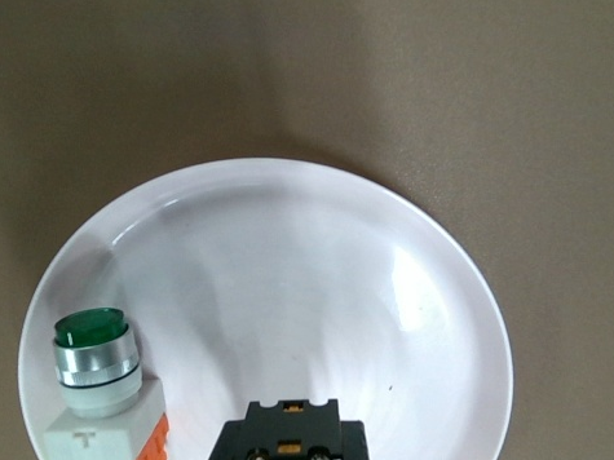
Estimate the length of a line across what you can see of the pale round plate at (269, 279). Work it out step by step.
Actual span ≈ 17.1 cm
Opposite edges: (31, 303), (506, 341)
Span in pixels = √((506 − 31)² + (341 − 303)²) = 477 px
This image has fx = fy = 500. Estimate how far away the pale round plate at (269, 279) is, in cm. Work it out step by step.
Distance = focal length × actual span / span in pixels = 500 × 17.1 / 477 = 17.9 cm
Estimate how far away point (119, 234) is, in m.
0.179
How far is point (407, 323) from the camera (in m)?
0.196
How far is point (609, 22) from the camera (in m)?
0.169
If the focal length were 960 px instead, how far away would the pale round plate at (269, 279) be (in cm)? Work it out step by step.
Distance = focal length × actual span / span in pixels = 960 × 17.1 / 477 = 34.4 cm
